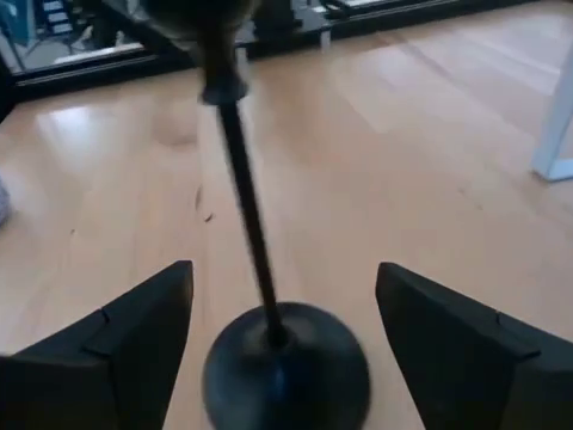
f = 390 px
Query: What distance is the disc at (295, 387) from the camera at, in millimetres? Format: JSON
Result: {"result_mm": 145}
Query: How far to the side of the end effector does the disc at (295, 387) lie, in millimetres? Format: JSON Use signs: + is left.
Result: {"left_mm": -5}
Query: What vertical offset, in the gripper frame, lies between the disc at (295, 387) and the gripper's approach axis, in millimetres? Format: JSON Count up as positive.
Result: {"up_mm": -56}
